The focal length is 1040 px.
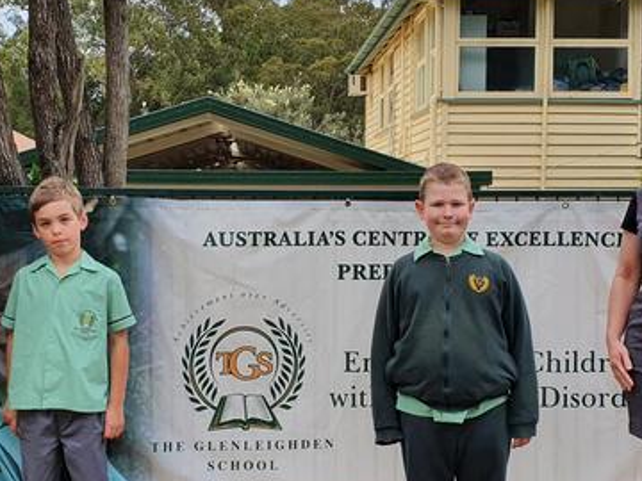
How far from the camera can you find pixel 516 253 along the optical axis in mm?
4599

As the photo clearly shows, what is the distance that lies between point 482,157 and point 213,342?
11104 millimetres

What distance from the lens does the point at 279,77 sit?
5050 centimetres

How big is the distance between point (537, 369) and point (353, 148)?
281 inches

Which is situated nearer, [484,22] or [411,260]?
[411,260]

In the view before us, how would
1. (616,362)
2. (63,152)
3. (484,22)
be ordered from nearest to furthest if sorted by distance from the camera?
(616,362) → (63,152) → (484,22)

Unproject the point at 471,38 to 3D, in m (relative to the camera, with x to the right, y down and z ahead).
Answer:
(2.11, -2.84, 14.86)

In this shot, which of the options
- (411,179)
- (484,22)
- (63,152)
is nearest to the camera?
(63,152)

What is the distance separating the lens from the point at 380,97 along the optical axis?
24191 millimetres

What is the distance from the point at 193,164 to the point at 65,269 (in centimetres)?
832

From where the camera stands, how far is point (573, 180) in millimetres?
15237

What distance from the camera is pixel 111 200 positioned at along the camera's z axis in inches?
173

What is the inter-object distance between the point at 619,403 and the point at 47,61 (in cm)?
330

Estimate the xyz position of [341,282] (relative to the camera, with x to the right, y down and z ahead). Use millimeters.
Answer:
(87, 180, 4506)

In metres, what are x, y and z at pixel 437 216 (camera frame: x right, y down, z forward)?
(0.41, -0.08, 3.69)

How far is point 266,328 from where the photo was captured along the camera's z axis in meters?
4.47

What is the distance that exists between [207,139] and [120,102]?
5773 millimetres

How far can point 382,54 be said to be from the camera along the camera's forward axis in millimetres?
23652

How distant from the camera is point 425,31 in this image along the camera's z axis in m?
16.4

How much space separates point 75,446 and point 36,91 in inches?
88.6

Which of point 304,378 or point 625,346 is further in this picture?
point 304,378

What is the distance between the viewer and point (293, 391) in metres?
4.49

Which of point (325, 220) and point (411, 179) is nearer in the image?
point (325, 220)
